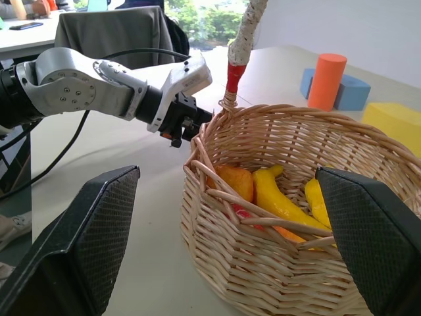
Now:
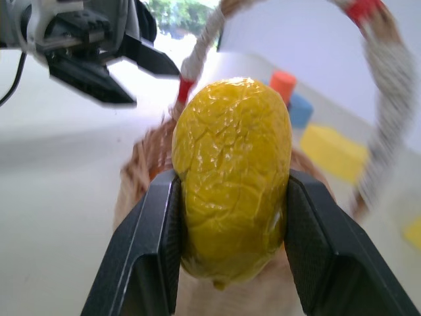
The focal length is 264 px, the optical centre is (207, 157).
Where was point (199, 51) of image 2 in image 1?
[246, 31]
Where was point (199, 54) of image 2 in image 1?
[246, 34]
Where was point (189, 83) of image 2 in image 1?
[237, 67]
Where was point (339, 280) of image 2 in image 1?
on the gripper
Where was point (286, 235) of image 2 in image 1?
on the gripper
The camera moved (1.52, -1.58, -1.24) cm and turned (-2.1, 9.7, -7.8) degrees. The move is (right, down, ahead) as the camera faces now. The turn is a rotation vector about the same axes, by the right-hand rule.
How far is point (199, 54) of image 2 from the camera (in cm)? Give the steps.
Same point in image 1: (246, 34)
Lens distortion: small
With the camera's turn undone = (246, 34) rotated by (2.1, -9.7, 7.8) degrees = (218, 28)
Parallax in y = 28 - 54 = -26 px
Pixels from centre = 28 - 157 = -129 px
Depth = (focal length · move down - pixels from centre · move ahead) / parallax = (264 · (-1.58) - (-129) · (-1.24)) / (-26) = (-417.12 - 159.96) / (-26) = -577.08 / (-26) = 22.2 cm
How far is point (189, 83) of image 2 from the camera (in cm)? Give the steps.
Same point in image 1: (237, 67)
Lens distortion: small
With the camera's turn undone = (237, 67) rotated by (2.1, -9.7, 7.8) degrees = (205, 59)
Parallax in y = 59 - 83 = -24 px
Pixels from centre = 59 - 157 = -98 px
Depth = (focal length · move down - pixels from centre · move ahead) / parallax = (264 · (-1.58) - (-98) · (-1.24)) / (-24) = (-417.12 - 121.52) / (-24) = -538.64 / (-24) = 22.4 cm
